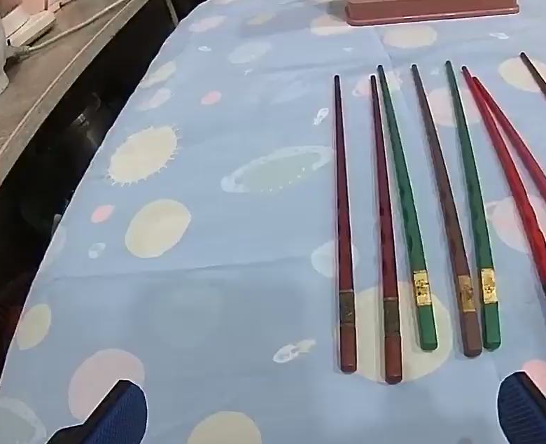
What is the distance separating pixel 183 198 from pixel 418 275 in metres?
0.161

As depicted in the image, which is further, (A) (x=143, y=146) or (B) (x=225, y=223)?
(A) (x=143, y=146)

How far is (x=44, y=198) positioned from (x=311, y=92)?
1.577 feet

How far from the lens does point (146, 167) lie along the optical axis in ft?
1.054

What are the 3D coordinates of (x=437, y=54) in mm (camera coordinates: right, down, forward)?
(135, -145, 326)

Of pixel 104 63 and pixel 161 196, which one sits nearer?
pixel 161 196

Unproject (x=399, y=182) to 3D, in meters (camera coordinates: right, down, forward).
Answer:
(0.073, -0.024, 0.241)

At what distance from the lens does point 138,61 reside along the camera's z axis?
689 millimetres

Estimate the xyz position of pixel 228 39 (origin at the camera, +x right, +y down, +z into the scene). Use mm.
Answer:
(-52, -201, 445)

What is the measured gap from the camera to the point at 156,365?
207 millimetres

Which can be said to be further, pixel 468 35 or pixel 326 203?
pixel 468 35

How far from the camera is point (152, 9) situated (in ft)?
2.152

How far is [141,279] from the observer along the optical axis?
0.248 m

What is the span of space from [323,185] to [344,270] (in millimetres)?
64

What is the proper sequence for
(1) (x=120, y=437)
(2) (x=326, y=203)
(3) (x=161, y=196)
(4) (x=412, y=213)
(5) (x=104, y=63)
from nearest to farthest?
(1) (x=120, y=437) < (4) (x=412, y=213) < (2) (x=326, y=203) < (3) (x=161, y=196) < (5) (x=104, y=63)

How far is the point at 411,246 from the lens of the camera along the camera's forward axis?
210mm

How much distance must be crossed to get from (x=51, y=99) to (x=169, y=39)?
0.209 m

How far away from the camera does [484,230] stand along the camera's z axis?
202mm

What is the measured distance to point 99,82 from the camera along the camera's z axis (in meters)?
0.631

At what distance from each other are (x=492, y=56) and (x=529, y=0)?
16.6cm

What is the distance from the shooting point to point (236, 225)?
0.255 metres

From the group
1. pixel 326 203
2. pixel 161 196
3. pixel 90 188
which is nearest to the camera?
pixel 326 203

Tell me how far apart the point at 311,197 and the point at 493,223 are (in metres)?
0.105
